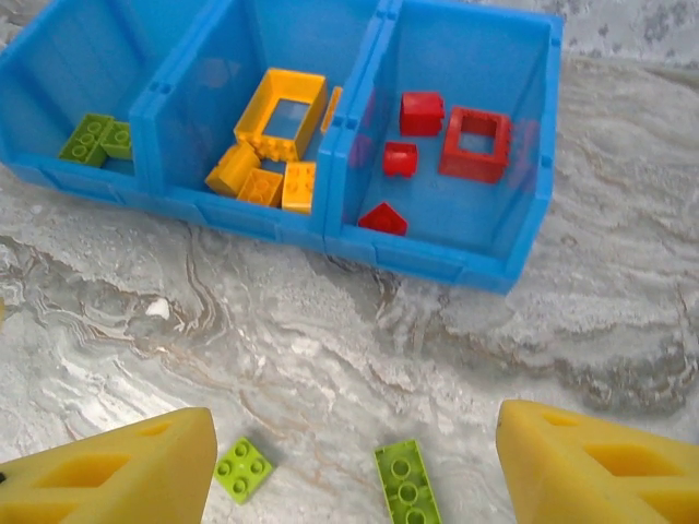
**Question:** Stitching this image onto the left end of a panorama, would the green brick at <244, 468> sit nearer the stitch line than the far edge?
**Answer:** no

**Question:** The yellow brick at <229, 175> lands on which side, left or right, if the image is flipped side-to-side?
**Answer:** right

